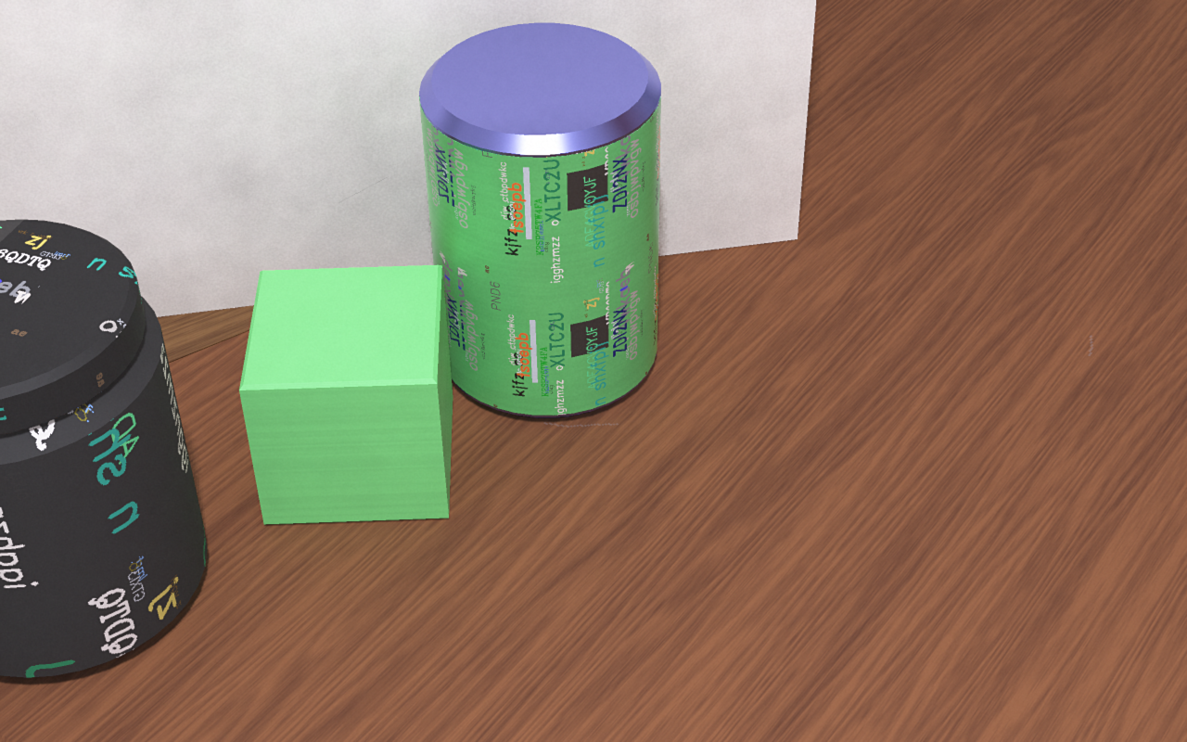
Q1. In the real world, how wide is the can? Round it.
A1. 3in

Q2. Give the 3D distance separating the block at pixel (350, 394) and the can at pixel (545, 214). Round it.
A2. 3in

Q3. How long is the can in actual size? Round it.
A3. 5in

Q4. distance from camera to the block at pixel (350, 394)? Round it.
A4. 20in

